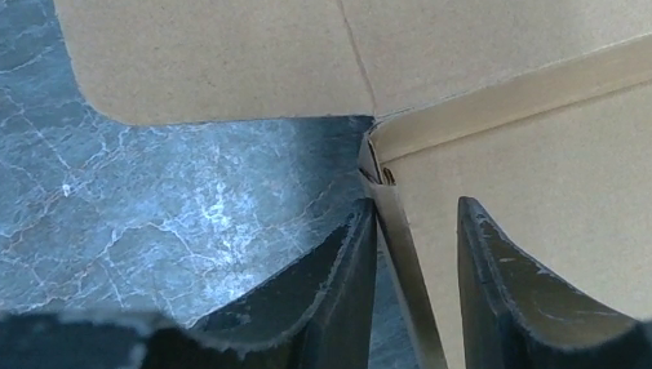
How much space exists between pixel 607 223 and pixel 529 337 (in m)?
0.154

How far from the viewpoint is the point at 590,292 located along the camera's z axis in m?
0.193

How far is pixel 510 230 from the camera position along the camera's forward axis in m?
0.192

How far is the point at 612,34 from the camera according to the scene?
179 mm

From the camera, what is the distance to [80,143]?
7.44 inches

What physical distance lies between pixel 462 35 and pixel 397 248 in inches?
2.96

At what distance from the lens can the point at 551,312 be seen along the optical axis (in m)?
0.073

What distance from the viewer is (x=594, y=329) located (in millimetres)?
64

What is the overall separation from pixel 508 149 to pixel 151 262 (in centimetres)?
12.4

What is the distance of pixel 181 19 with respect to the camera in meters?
0.182

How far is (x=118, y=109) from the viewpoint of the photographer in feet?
0.608

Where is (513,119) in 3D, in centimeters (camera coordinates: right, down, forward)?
(6.6, -2.3, 18.8)

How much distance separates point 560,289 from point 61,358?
0.070 m

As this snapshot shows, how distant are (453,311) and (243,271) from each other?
7.3 cm

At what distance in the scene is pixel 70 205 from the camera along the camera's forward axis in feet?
0.626

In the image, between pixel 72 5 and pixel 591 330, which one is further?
pixel 72 5

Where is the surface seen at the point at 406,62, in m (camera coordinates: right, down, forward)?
(0.027, -0.040, 0.181)

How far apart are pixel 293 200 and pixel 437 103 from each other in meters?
0.057

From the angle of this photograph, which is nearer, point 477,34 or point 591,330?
point 591,330

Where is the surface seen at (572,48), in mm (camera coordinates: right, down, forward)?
(85, -47, 180)
